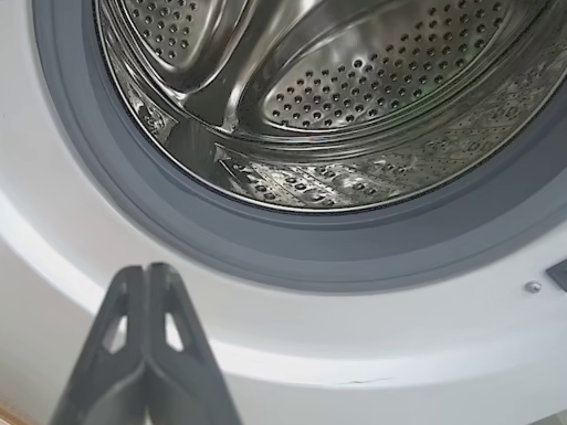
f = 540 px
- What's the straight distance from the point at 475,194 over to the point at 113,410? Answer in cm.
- 35.8cm.
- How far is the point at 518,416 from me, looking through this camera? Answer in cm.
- 43.8cm.
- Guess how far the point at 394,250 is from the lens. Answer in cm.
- 39.0cm.
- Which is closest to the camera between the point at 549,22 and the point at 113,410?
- The point at 113,410.
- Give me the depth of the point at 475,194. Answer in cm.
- 39.6cm.
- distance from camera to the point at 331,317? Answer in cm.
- 41.7cm.
